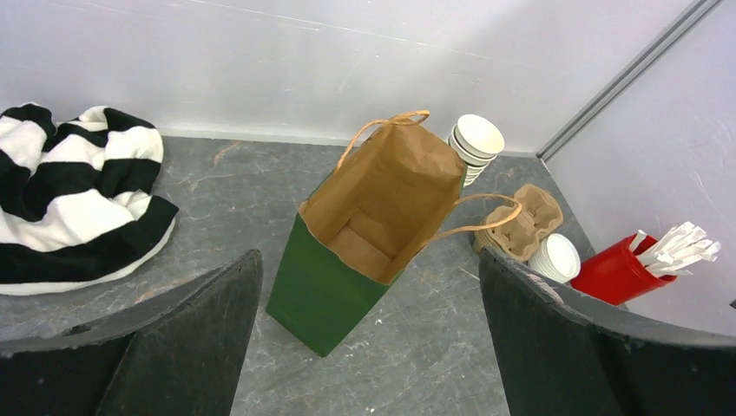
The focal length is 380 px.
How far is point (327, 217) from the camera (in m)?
0.48
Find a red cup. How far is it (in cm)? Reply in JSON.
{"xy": [614, 279], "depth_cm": 71.0}
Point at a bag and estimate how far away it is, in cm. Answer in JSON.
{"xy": [371, 216], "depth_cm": 63.0}
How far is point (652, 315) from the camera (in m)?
0.80
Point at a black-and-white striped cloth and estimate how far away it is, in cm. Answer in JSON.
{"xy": [85, 224], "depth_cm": 44.3}
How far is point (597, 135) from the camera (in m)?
0.91
